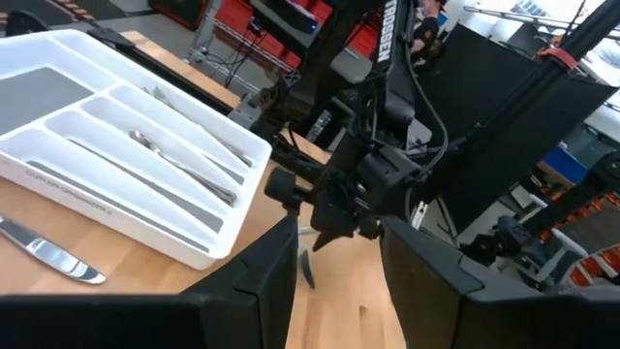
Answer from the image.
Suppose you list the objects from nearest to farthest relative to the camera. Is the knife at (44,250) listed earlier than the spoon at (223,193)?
Yes.

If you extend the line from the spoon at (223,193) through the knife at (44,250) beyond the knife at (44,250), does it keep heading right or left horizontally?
Left.

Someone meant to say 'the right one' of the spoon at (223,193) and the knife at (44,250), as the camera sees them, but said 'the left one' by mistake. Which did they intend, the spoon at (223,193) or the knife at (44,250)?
The spoon.

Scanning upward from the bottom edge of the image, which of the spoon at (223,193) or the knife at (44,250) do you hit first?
The knife.

